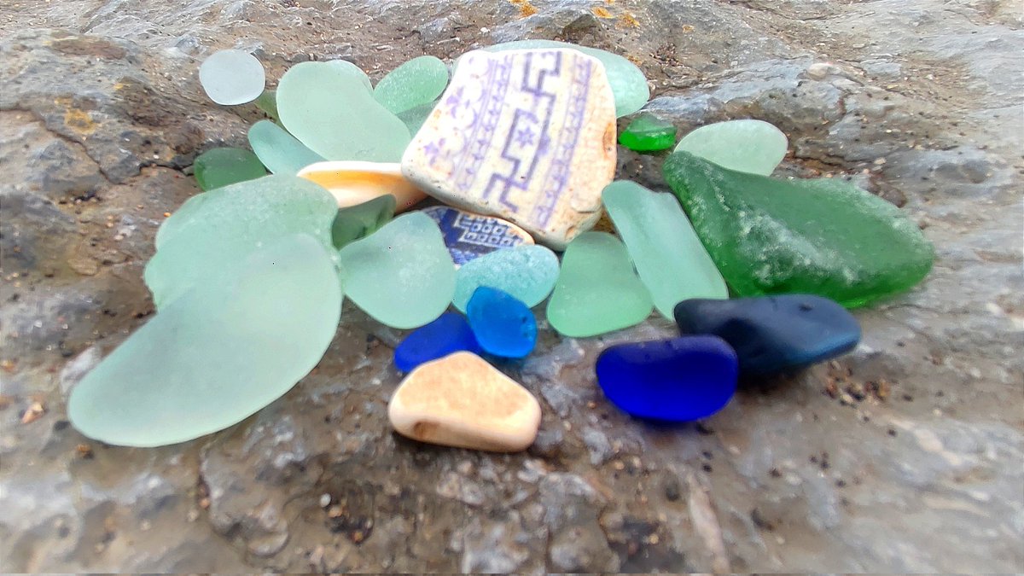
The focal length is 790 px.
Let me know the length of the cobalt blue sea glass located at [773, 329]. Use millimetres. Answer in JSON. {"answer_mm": 29}
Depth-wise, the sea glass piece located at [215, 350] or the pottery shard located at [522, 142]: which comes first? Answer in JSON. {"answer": "sea glass piece"}
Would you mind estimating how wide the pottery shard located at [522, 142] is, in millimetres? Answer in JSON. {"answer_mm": 37}
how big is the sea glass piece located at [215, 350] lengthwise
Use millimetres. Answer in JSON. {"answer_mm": 45}
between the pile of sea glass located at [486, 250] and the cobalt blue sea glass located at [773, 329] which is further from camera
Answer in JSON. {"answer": "pile of sea glass"}
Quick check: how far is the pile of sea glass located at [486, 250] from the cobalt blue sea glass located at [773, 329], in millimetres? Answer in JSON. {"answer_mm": 56}
